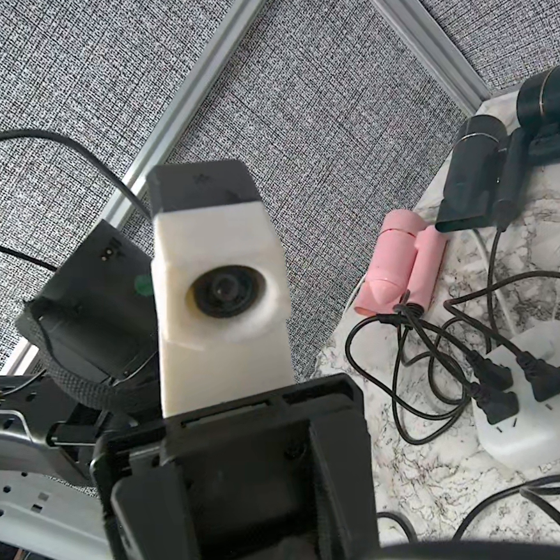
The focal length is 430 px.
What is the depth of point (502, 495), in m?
0.340
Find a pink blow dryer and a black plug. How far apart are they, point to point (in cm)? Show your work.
Pink blow dryer: at (408, 252), depth ≈ 59.7 cm
Black plug: at (494, 375), depth ≈ 35.2 cm
Difference in the image plane ≈ 13.4 cm
Depth difference = 59.7 − 35.2 = 24.5 cm
Straight-line distance = √(difference in the image plane² + depth difference²) = √(13.4² + 24.5²) = 27.9 cm
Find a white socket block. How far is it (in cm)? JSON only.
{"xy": [553, 428], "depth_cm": 30.7}
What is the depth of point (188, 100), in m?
0.655
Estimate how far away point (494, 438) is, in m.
0.342
